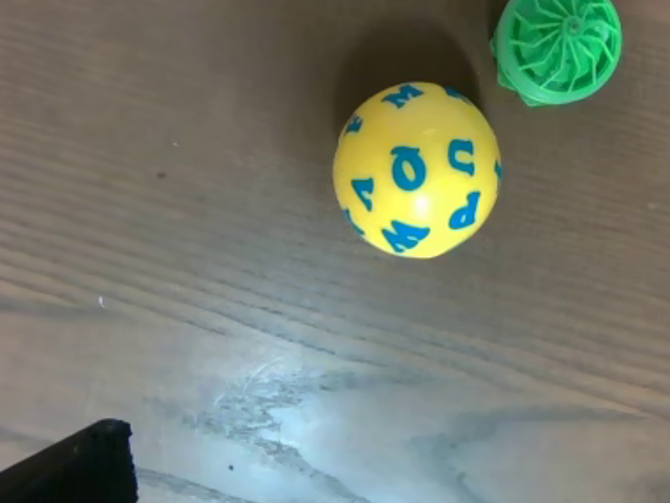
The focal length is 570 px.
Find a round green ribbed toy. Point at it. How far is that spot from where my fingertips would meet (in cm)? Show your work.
Where the fingertips would meet: at (393, 453), depth ≈ 9.5 cm
Round green ribbed toy: at (558, 37), depth ≈ 22.7 cm
Ahead = object depth - fingertip depth = 22.7 - 9.5 = 13.2 cm
Right of the fingertips ≈ 6.4 cm
Down from the fingertips ≈ -11.8 cm
Total distance = √(ahead² + right² + down²) = √(13.2² + 6.4² + (-11.8)²) = 18.8 cm
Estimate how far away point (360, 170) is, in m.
0.20
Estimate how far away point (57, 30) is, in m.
0.24
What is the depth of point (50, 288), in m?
0.25
